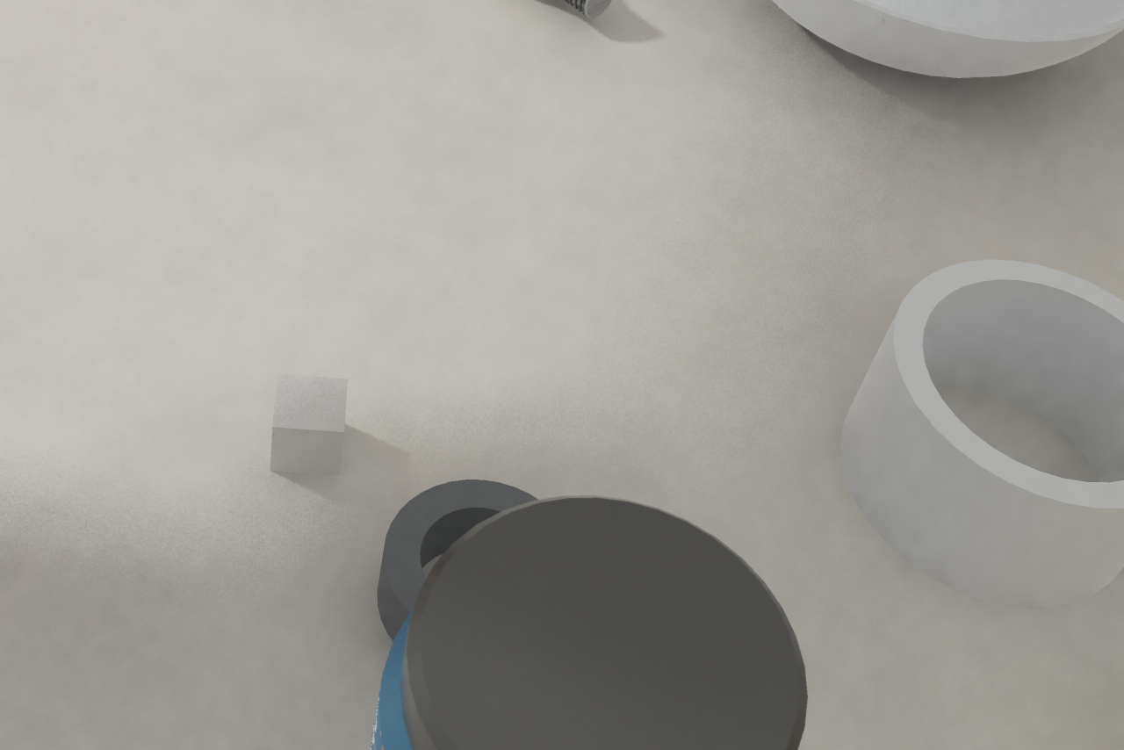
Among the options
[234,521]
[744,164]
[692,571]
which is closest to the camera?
[692,571]

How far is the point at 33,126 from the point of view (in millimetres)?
491

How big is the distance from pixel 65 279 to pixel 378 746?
0.801ft

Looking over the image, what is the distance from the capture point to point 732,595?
260 millimetres

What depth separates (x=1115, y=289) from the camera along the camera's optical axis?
533 millimetres

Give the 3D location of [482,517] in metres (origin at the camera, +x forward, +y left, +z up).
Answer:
(0.400, 0.021, -0.038)

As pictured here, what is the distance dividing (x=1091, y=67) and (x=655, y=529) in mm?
442

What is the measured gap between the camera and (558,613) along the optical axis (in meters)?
0.251

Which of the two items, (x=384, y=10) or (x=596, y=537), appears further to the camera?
(x=384, y=10)

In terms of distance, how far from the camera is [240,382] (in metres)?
0.435

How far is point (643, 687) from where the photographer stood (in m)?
0.244

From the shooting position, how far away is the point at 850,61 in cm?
59.8

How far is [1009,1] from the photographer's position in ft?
2.095

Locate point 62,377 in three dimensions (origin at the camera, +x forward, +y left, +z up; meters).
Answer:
(0.425, 0.141, -0.001)

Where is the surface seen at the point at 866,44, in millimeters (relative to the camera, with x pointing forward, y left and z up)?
(555, -112, 122)

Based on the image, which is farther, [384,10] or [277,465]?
[384,10]

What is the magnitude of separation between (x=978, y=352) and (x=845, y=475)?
0.064 metres

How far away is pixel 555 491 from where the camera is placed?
0.429 m

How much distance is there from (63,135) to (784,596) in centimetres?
27.3

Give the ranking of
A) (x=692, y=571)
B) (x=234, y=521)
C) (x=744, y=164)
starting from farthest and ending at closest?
(x=744, y=164)
(x=234, y=521)
(x=692, y=571)

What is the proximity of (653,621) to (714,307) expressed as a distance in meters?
0.248
